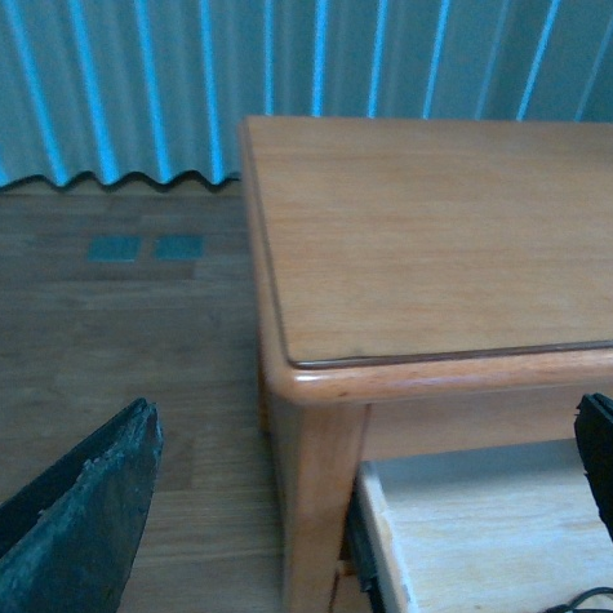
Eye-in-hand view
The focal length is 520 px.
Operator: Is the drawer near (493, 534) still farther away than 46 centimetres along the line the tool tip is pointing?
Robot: Nope
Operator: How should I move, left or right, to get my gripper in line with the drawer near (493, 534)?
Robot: Right
